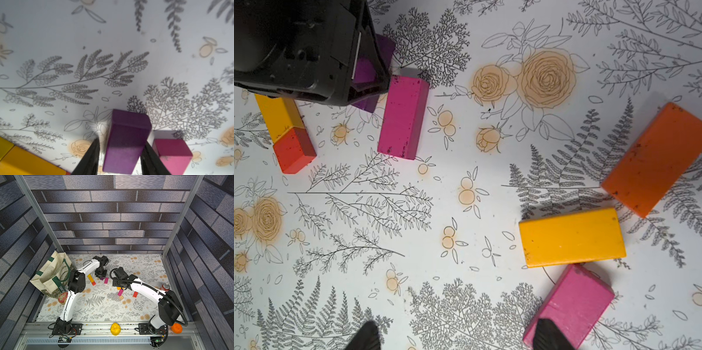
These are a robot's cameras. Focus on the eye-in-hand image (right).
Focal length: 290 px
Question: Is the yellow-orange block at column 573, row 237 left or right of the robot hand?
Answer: Right.

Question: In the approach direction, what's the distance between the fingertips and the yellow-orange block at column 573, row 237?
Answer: 0.087 meters.

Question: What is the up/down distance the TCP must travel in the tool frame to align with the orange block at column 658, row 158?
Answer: Up by 0.017 meters.

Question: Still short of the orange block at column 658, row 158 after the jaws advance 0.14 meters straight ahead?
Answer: No.

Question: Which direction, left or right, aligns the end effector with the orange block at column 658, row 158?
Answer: Right.

